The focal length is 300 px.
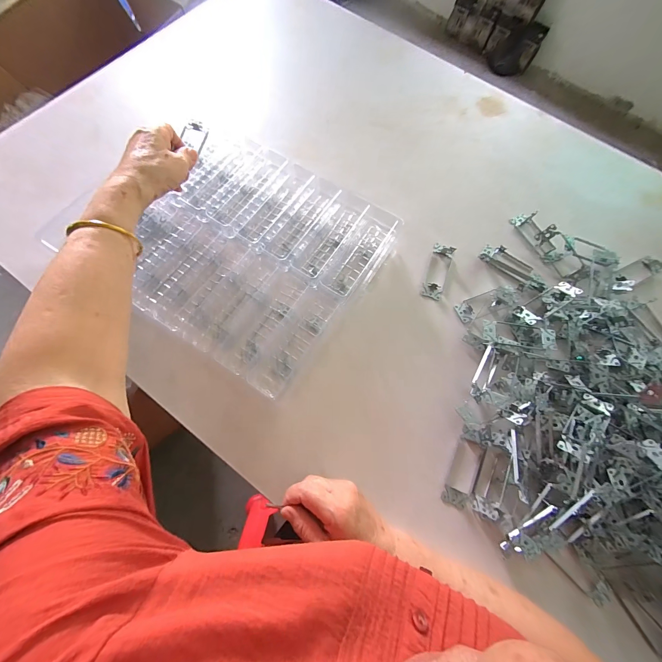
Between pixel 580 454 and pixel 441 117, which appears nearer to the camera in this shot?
pixel 580 454

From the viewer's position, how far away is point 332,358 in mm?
444

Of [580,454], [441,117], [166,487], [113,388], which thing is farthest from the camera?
[166,487]

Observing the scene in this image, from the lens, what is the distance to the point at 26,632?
0.133 metres

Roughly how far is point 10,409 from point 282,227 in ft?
1.247

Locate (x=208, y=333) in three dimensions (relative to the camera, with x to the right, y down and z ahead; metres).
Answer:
(-0.175, 0.003, 0.425)

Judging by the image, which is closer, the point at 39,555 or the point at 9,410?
the point at 39,555

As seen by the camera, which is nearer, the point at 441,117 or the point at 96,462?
the point at 96,462

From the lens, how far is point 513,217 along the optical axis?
1.765 ft

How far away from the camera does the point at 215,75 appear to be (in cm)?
61.5

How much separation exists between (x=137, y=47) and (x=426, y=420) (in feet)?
2.951

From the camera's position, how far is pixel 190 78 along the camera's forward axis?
0.610 meters

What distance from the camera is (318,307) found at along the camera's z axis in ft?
1.461

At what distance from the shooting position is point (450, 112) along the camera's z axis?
2.006 ft

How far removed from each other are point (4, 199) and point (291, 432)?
633mm

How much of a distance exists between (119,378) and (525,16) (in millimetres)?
2273

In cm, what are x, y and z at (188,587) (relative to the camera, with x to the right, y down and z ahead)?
(-8.7, 15.6, 18.1)

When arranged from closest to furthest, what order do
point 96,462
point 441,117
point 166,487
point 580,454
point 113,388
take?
1. point 96,462
2. point 113,388
3. point 580,454
4. point 441,117
5. point 166,487

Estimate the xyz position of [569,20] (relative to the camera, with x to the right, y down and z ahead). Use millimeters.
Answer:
(1240, -1614, 1545)

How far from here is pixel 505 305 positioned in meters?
0.466

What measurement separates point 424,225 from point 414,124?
0.244 meters

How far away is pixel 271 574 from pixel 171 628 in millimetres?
75

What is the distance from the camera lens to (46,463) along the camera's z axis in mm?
198
